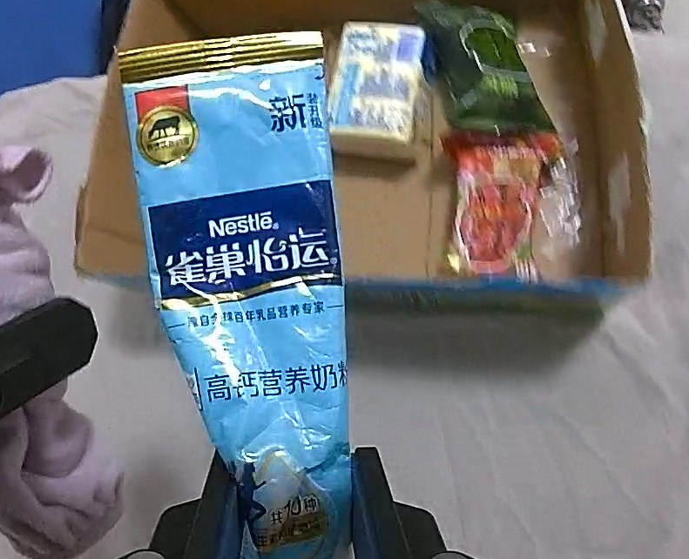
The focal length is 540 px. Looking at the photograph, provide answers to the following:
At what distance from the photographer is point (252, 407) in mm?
89

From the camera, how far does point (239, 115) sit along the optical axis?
0.261 feet

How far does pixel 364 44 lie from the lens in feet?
1.216

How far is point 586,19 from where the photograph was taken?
0.330 m

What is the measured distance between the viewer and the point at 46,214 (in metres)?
0.432

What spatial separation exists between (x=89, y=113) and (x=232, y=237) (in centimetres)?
45.1

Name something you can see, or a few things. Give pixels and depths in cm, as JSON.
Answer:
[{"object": "blue milk-powder packet", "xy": [247, 292], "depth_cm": 8.5}]

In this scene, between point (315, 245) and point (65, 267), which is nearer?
point (315, 245)

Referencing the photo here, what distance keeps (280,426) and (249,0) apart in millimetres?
398

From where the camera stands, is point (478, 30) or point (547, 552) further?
point (478, 30)

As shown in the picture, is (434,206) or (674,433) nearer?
(674,433)

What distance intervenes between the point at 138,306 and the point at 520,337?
266 millimetres

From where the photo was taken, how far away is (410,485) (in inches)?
11.46

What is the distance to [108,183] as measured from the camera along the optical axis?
1.072 ft

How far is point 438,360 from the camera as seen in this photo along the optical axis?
305mm

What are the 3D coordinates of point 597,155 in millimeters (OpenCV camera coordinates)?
(177, -88, 337)

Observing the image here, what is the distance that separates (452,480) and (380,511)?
0.218 meters

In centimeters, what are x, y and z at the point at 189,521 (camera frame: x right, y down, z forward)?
(-2.6, 4.1, 8.2)
